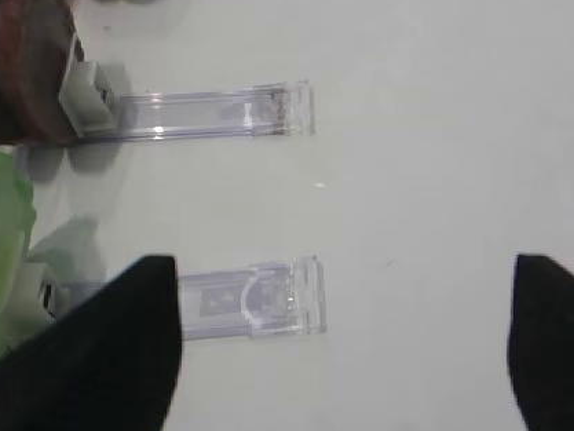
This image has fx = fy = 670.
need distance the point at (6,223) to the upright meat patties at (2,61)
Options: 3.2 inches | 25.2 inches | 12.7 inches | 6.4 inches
3.2 inches

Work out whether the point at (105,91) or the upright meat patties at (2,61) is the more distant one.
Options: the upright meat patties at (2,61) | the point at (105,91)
the point at (105,91)

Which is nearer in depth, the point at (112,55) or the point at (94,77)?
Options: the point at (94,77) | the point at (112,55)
the point at (94,77)

